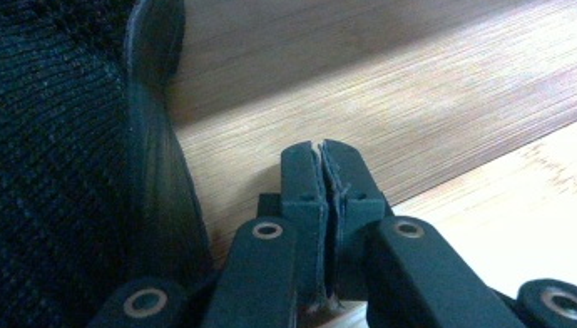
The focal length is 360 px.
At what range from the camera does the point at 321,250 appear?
75mm

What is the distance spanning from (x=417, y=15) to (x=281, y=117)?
81mm

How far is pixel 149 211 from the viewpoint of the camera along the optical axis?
8.8cm

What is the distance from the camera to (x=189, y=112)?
135 millimetres

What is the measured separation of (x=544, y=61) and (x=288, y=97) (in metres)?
0.102

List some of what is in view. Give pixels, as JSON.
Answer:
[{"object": "black knit shoe", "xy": [37, 154]}]

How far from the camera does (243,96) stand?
13.9 cm

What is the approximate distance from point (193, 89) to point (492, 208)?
0.112m

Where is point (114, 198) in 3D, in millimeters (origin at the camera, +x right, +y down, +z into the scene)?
(-44, 9, 91)

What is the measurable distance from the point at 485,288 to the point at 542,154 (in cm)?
9.0

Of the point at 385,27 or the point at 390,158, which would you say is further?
the point at 385,27

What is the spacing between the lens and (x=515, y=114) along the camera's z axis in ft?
0.425

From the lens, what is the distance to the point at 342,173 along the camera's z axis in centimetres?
8.1

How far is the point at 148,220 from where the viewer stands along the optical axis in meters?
0.087

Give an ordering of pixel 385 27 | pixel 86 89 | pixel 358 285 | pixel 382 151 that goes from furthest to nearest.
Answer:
pixel 385 27 → pixel 382 151 → pixel 86 89 → pixel 358 285

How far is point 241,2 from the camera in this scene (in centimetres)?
17.0

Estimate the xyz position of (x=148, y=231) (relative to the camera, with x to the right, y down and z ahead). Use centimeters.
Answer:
(-3.3, 1.6, 8.6)

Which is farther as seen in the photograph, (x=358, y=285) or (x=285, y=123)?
(x=285, y=123)
